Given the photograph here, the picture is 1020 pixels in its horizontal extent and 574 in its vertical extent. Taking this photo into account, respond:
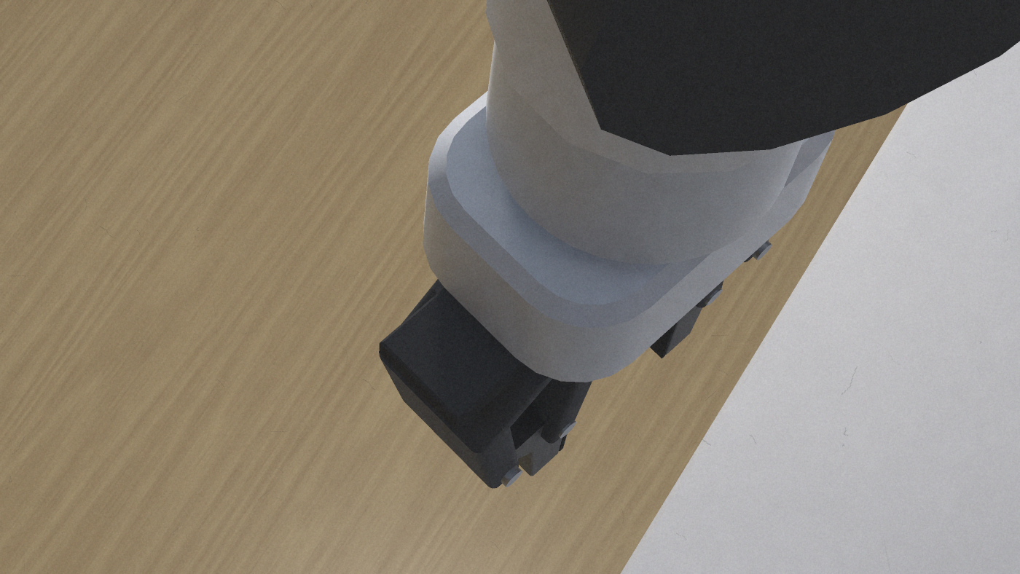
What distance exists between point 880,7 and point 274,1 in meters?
1.323

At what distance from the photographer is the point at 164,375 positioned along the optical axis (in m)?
1.442

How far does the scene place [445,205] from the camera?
14.58 inches

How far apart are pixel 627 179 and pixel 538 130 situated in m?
0.016

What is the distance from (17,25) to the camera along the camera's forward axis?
1549 mm

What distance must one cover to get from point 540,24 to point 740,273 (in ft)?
3.878

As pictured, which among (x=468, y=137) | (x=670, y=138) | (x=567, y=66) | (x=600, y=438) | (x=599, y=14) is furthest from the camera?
(x=600, y=438)

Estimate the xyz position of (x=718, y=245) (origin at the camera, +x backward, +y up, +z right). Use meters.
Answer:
(-0.363, 0.007, 0.034)

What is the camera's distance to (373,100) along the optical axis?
1.530m

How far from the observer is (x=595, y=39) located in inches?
9.78

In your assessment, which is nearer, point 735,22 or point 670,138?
point 735,22

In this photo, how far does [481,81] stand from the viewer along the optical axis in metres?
1.539

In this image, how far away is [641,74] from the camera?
0.260 m

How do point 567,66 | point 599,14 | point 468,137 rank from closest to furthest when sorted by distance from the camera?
point 599,14 → point 567,66 → point 468,137

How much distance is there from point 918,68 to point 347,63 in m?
1.274

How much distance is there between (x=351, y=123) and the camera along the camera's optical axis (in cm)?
152.3

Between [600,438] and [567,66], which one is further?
[600,438]

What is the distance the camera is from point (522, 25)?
0.315 meters

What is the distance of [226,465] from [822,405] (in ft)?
2.364

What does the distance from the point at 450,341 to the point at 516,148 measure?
52 mm

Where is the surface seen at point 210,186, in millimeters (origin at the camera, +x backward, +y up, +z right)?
(-1500, 68, -202)

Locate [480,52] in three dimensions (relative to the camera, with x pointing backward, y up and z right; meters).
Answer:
(-1.548, 0.164, -0.021)

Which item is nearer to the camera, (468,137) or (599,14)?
(599,14)
